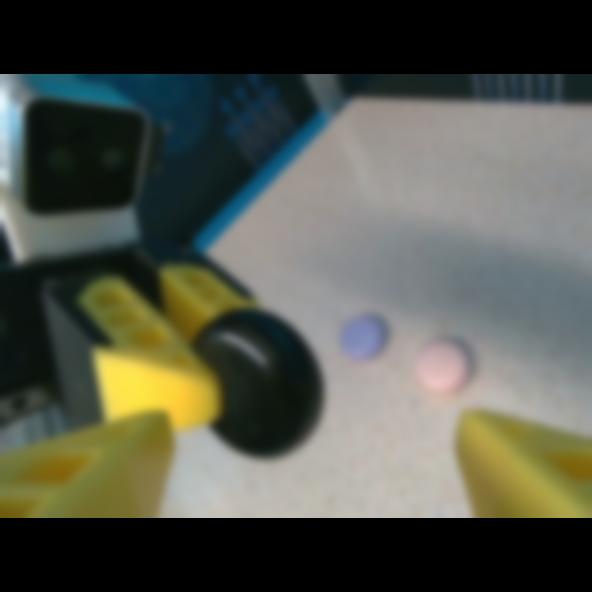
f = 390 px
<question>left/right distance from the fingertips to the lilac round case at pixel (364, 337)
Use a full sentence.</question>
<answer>The left-right offset of the lilac round case at pixel (364, 337) with respect to the end effector is 5.6 centimeters right.</answer>
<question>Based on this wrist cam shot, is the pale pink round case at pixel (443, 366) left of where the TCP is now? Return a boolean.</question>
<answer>False</answer>
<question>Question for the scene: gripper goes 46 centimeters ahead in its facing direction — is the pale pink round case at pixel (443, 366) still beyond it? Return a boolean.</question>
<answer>False</answer>
